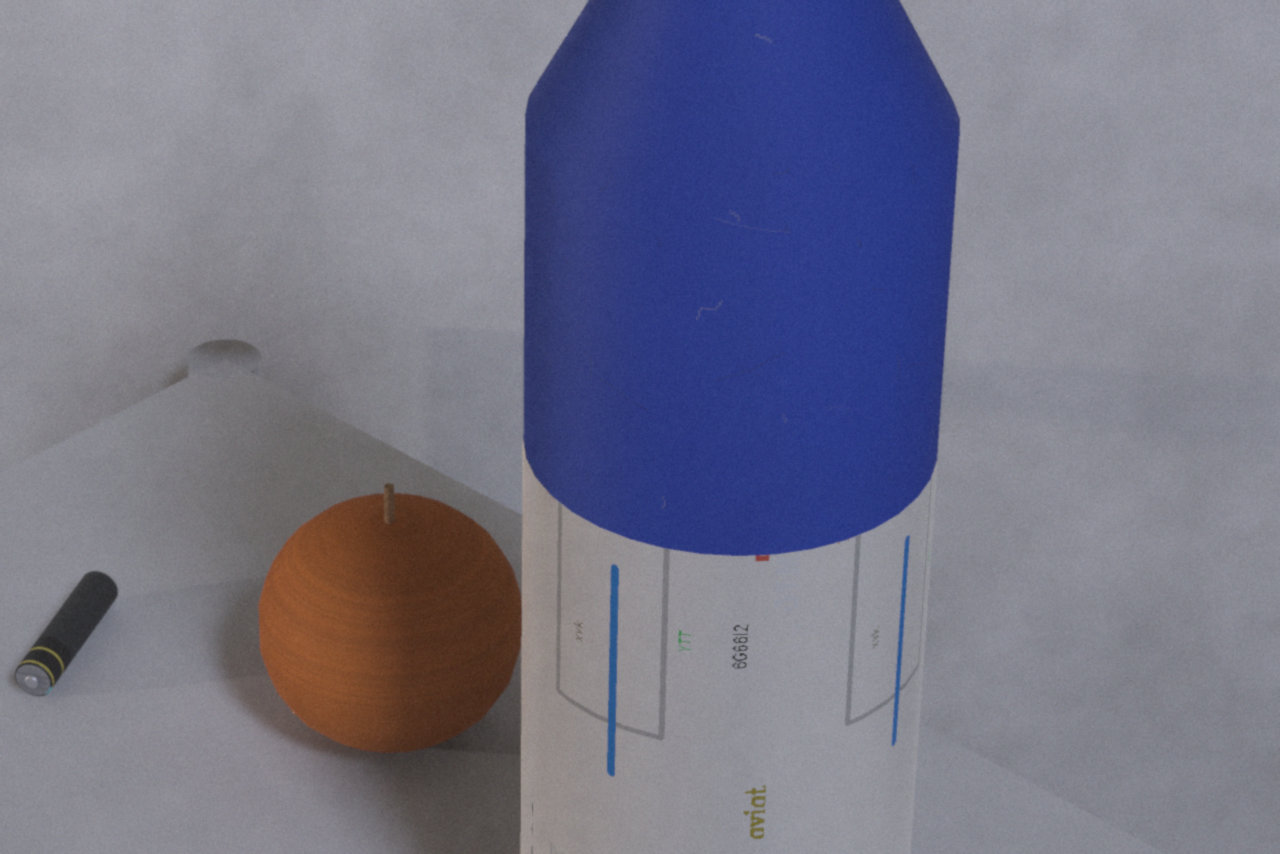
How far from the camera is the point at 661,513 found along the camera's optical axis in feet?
2.728

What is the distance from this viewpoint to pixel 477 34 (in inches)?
46.29

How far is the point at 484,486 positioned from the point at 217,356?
0.108 meters

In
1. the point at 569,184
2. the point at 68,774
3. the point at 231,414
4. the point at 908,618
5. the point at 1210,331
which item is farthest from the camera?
the point at 1210,331

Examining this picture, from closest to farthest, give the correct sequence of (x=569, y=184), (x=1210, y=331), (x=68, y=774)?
(x=569, y=184)
(x=68, y=774)
(x=1210, y=331)

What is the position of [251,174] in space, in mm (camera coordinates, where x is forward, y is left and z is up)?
(1190, 113, 73)

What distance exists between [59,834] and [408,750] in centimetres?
8.8

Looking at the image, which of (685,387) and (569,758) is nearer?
(685,387)

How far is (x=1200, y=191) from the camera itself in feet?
4.064

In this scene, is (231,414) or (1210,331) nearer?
(231,414)

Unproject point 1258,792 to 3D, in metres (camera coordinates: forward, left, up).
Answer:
(1.368, -0.206, -0.122)

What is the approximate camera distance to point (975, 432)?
4.180 ft

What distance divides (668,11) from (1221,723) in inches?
24.12

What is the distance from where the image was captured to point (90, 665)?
1.062 m

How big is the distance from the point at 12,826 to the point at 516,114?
0.291m

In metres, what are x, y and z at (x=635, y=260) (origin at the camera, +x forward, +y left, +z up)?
(0.803, 0.001, 0.033)

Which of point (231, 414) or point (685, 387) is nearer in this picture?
point (685, 387)

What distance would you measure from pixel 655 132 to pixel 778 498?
8.2 centimetres

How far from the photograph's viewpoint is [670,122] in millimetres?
794

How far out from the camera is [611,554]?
0.843 meters

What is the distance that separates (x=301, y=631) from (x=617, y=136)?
241 mm

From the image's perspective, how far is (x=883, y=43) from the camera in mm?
803

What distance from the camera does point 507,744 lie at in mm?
1036
